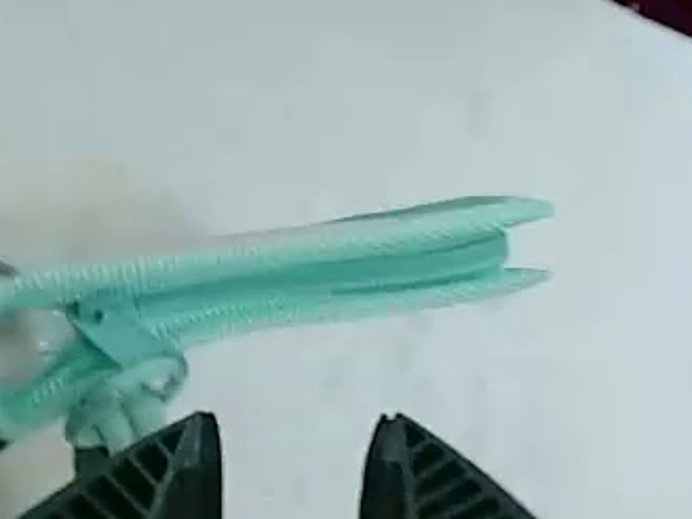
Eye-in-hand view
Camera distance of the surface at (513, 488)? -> 37.8 centimeters
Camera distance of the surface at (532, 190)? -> 45.7 centimeters
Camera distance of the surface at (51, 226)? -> 37.2 centimeters
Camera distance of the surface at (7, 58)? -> 40.4 centimeters
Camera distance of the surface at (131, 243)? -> 37.9 centimeters
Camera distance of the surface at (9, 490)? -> 31.8 centimeters
